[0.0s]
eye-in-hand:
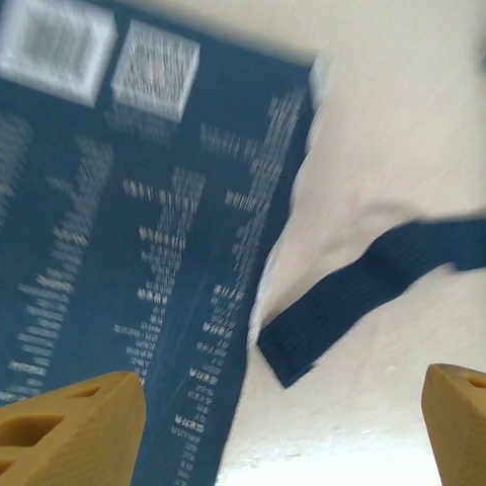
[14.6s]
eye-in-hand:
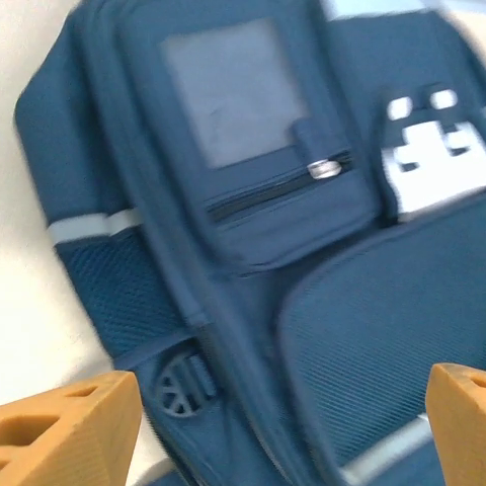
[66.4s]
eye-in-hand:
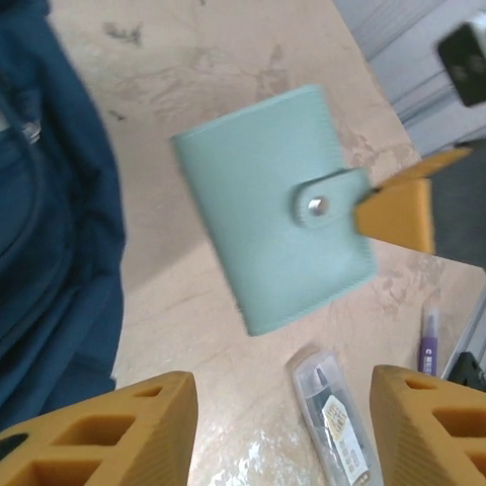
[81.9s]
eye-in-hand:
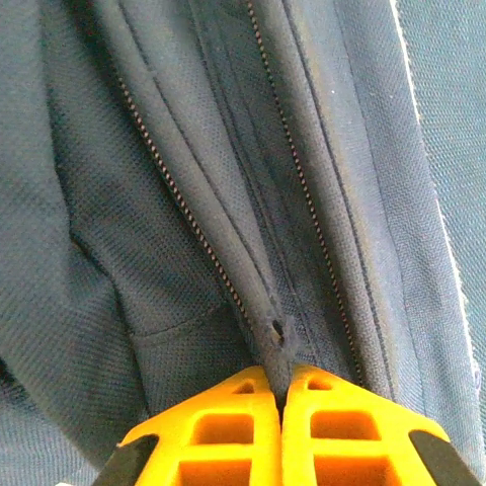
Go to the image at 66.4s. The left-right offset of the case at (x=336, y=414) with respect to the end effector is 4 centimetres to the right.
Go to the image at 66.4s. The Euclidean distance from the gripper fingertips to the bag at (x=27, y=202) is 13 centimetres.
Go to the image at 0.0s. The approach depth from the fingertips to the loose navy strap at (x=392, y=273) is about 7 centimetres.
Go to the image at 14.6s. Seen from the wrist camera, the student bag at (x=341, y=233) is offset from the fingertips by 4 centimetres to the right.
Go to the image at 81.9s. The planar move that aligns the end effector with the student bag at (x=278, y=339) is 0 centimetres to the left and 2 centimetres up.
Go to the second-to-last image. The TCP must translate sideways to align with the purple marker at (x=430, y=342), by 16 centimetres to the right.
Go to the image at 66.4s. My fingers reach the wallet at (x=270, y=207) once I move 0 centimetres to the left, 0 centimetres up and 10 centimetres forward.
